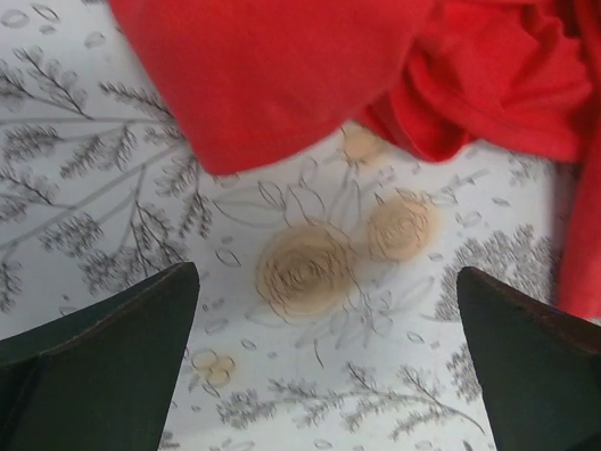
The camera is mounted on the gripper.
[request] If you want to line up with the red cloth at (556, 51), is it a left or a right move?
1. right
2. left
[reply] 1
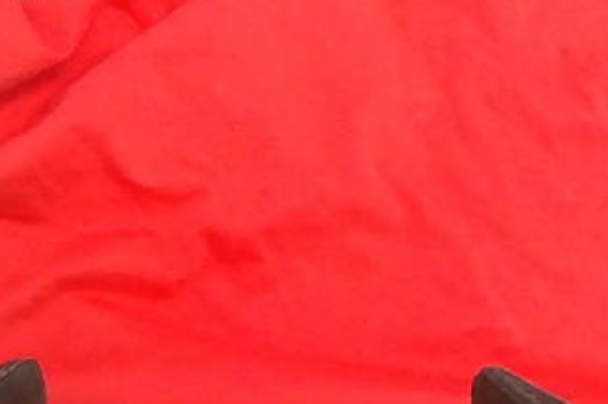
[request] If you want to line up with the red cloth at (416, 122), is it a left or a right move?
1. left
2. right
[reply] 2
